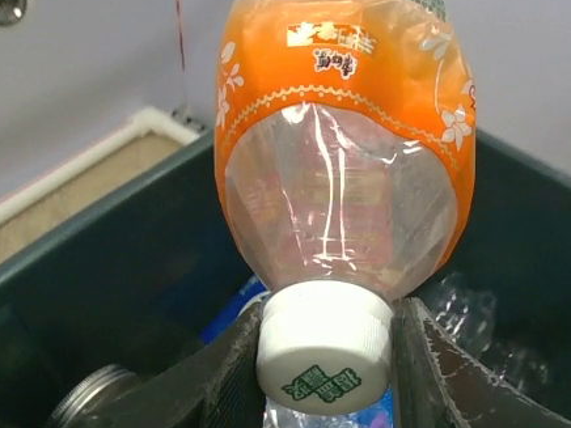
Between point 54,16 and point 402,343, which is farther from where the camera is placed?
point 54,16

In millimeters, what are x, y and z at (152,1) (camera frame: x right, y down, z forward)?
(-179, -291, 807)

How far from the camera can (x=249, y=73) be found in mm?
149

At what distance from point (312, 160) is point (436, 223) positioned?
38 millimetres

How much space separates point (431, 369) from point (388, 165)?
0.061 m

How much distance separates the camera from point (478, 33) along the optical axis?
0.591 m

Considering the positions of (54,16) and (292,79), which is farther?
(54,16)

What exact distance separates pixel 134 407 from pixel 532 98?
60.9 centimetres

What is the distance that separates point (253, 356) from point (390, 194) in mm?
52

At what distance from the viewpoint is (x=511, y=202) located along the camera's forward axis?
1.209 ft

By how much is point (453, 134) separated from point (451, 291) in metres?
0.287

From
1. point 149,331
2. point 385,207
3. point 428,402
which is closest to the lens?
point 428,402

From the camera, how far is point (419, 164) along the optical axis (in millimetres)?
144

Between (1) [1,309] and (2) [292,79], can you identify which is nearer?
(2) [292,79]

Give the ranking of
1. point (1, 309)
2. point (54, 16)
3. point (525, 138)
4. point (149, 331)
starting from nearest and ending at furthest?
1. point (1, 309)
2. point (149, 331)
3. point (525, 138)
4. point (54, 16)

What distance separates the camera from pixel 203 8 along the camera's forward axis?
82.3 cm

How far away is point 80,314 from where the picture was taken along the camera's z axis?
31.3cm

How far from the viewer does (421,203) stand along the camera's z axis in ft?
0.469

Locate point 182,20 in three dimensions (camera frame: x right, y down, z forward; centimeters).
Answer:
(-14.8, -28.7, 86.4)

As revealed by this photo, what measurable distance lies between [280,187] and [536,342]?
0.343 meters

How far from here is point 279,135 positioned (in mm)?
143

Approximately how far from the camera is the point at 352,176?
0.138 metres

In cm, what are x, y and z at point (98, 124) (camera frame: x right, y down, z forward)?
(-25.7, -12.5, 83.6)
